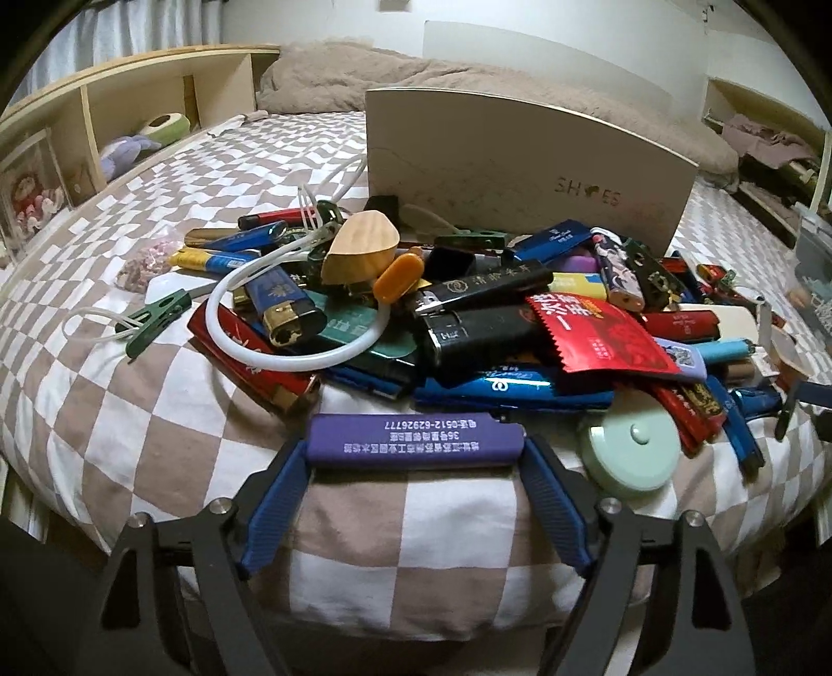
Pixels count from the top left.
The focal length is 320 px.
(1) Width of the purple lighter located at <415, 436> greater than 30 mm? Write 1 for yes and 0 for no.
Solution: 0
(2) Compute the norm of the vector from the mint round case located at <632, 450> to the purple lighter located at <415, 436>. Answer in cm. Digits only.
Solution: 8.7
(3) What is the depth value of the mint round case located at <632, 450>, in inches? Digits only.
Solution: 4.0
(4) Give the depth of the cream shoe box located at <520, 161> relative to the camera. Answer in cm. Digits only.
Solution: 20.1
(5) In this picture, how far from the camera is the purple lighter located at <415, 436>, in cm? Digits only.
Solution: 10.8
